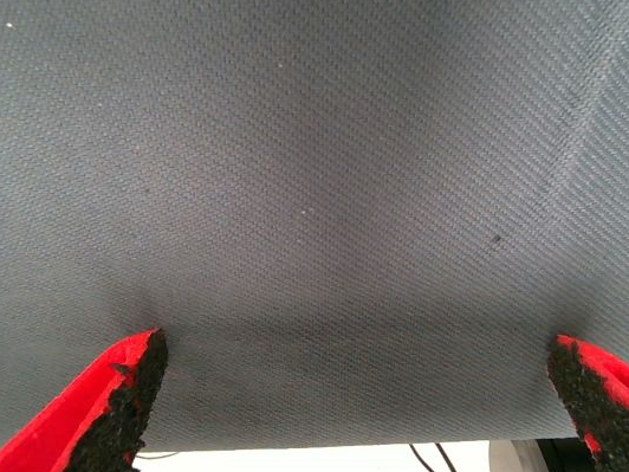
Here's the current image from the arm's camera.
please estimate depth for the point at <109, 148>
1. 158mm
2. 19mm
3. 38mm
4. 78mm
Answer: 4.
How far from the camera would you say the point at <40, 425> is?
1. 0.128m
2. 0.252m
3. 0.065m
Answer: 3.
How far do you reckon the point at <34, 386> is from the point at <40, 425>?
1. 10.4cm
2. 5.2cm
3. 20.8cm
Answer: 2.
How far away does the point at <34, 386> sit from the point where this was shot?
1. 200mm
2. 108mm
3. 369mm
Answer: 2.
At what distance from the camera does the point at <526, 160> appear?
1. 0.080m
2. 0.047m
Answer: 1.
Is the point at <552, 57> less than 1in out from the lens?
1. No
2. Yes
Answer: 1.
